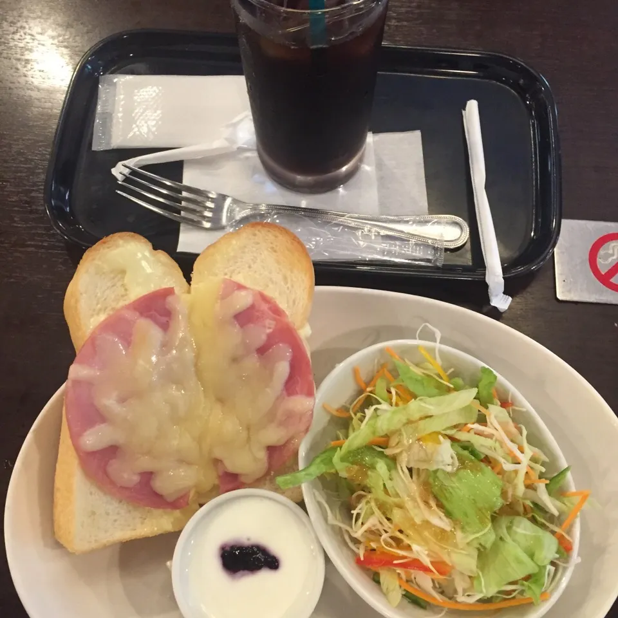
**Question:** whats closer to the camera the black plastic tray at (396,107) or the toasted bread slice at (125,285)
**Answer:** the toasted bread slice

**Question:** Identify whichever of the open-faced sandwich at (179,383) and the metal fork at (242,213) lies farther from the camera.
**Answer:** the metal fork

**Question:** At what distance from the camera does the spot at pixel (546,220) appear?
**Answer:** 43.2 centimetres

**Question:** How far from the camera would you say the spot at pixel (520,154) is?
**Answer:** 45.4 centimetres

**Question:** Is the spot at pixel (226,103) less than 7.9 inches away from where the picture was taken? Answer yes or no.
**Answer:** no

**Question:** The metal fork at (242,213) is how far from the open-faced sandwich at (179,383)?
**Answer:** 10.3 centimetres

